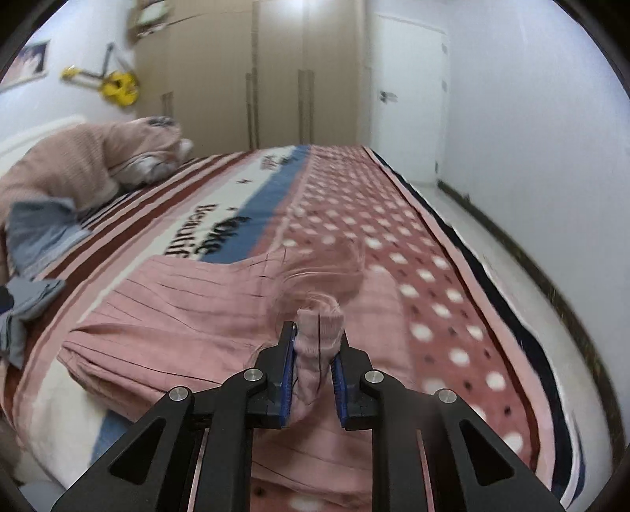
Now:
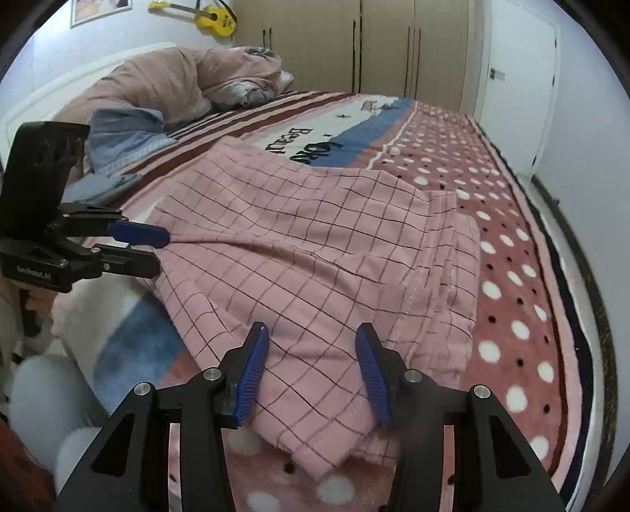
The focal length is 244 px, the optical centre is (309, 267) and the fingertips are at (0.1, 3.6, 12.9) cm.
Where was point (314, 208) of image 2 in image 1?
[235, 303]
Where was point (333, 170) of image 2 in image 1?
[244, 262]
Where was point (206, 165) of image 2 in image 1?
[136, 275]
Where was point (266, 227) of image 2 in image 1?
[197, 329]
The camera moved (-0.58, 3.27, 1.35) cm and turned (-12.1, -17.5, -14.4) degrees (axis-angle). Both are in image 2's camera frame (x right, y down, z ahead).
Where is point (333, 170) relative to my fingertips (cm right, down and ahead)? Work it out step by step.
In image 1: (244, 262)
Lens distortion: too large to triangulate
Depth ≈ 19.5 cm
Right of the camera ≈ 2.0 cm
Down from the camera ≈ -8.3 cm
From the fingertips = (right, down, depth) − fingertips = (2.0, -8.3, 19.5) − (0.1, 3.6, 12.9) = (1.9, -11.9, 6.6) cm
Between the fingers? no
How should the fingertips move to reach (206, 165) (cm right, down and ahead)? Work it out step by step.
In image 1: (136, 275)
Lens distortion: too large to triangulate
Depth ≈ 20.9 cm
Right of the camera ≈ -10.1 cm
Down from the camera ≈ -10.1 cm
From the fingertips = (right, down, depth) − fingertips = (-10.1, -10.1, 20.9) − (0.1, 3.6, 12.9) = (-10.2, -13.7, 8.0) cm
Between the fingers? no
